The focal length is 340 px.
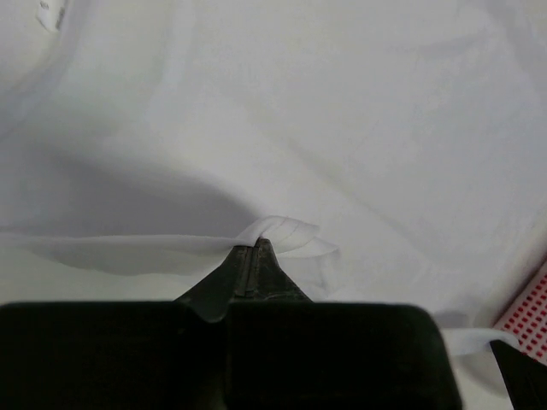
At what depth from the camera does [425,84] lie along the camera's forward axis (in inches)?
12.51

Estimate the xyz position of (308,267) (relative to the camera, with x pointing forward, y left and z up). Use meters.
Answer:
(0.339, -0.041, -0.060)

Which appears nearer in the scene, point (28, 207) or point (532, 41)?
point (28, 207)

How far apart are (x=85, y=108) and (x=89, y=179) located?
4.8 cm

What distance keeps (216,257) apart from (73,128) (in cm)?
14.8

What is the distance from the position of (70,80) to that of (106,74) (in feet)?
0.072

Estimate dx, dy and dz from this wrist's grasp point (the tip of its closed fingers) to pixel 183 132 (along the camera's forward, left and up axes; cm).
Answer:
(10.0, 5.7, 7.3)

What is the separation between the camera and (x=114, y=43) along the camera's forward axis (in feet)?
0.702

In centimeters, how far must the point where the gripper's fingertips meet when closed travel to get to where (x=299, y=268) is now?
19.4

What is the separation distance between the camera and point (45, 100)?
0.690 ft

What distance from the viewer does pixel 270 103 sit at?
0.267 m

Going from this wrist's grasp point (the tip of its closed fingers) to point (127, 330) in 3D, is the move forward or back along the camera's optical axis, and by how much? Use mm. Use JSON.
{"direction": "back", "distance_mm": 117}

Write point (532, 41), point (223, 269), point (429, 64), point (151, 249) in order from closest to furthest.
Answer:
1. point (223, 269)
2. point (151, 249)
3. point (429, 64)
4. point (532, 41)

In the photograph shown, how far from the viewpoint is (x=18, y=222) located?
0.227 meters

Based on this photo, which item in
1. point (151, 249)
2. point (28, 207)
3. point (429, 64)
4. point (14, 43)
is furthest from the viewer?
point (429, 64)

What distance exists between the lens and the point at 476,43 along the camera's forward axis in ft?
1.066

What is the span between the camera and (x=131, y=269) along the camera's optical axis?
0.884 feet

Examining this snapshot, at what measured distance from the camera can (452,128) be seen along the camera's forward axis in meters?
0.351

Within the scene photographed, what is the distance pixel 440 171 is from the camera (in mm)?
365

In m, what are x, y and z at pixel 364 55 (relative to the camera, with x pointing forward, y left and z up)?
(0.284, -0.083, 0.130)

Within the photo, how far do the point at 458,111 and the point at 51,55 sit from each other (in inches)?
14.23

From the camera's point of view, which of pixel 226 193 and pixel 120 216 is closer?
pixel 120 216

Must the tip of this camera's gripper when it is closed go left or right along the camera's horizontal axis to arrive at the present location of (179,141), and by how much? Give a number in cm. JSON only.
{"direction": "left", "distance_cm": 6.0}

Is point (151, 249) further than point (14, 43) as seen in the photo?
Yes

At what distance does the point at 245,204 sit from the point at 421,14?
0.227 m

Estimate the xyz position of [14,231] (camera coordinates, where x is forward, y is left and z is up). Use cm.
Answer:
(22.8, 17.4, -1.6)

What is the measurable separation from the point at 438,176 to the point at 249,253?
1.043ft
